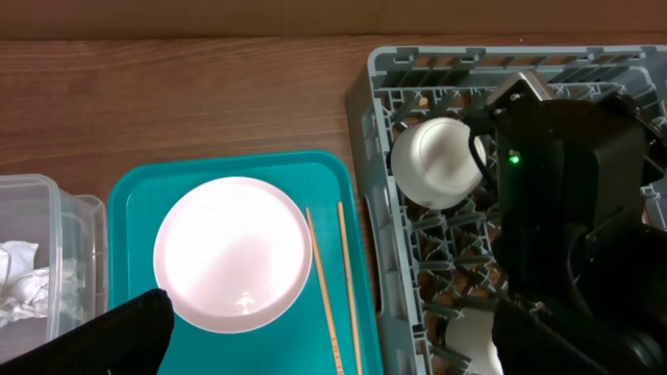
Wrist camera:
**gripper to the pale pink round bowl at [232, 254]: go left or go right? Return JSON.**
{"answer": "left"}

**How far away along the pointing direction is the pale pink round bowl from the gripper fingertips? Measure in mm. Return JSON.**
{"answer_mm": 275}

